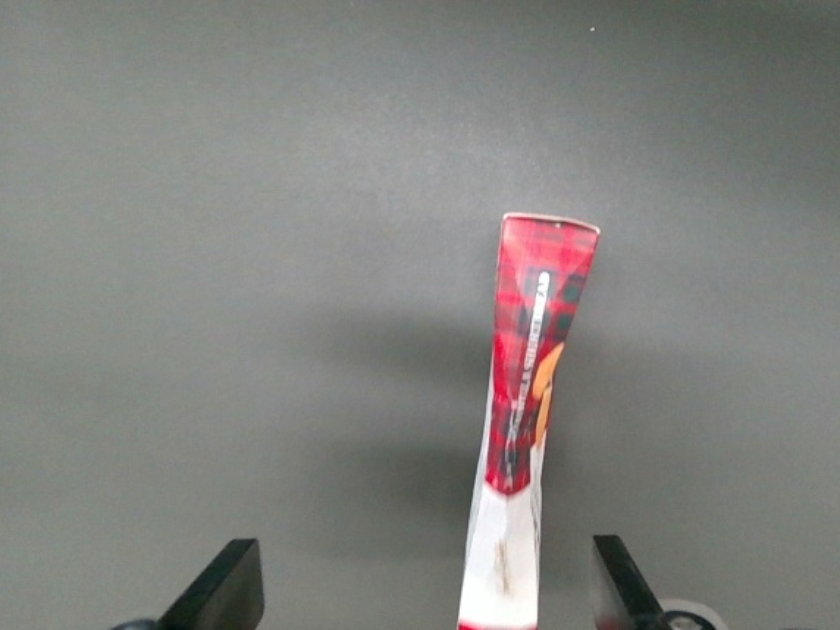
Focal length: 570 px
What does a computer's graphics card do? It processes and produces the images that are shown on the screen.
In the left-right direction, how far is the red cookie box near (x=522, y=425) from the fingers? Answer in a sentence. The off-center distance of the red cookie box near (x=522, y=425) from the gripper centerline is 1.5 inches right.
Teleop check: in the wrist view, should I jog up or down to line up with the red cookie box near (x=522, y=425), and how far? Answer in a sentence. From the hand camera's perspective, the red cookie box near (x=522, y=425) is offset from the gripper centerline by 0.3 inches up.
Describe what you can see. A narrow red plaid and white package with orange-yellow shapes on it stands on a plain grey surface, with two dark gripper fingers at the bottom edge.
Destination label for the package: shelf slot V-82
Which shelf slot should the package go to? The package should go to shelf slot V-82.
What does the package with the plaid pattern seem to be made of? Thin cardboard
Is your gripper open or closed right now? It's open.
